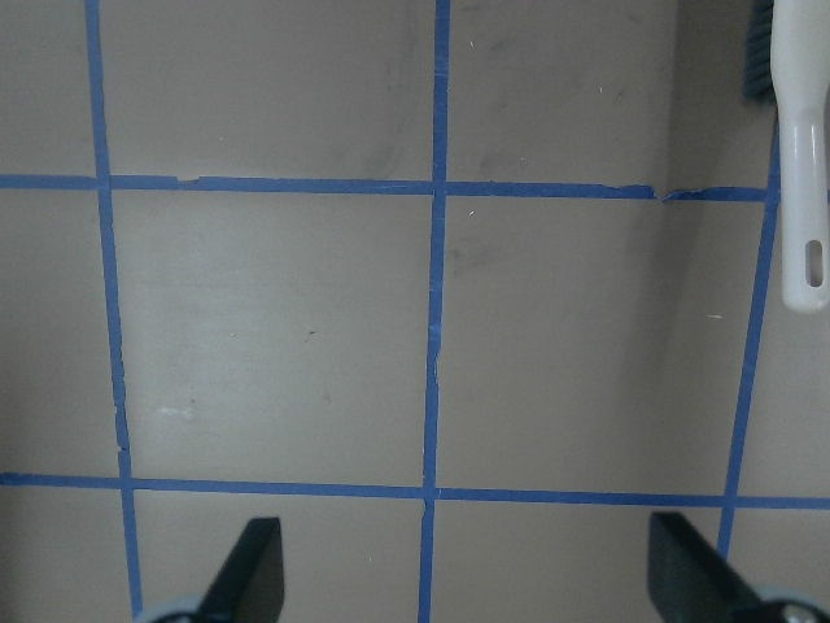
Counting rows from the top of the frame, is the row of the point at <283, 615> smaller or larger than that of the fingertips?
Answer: larger
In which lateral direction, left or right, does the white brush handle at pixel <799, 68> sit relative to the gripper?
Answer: right
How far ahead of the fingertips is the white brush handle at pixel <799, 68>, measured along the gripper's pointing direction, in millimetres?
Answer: 214
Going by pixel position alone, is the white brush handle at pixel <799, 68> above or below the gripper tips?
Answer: above
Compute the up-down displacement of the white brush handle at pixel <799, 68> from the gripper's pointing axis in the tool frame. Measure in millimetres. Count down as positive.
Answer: -185
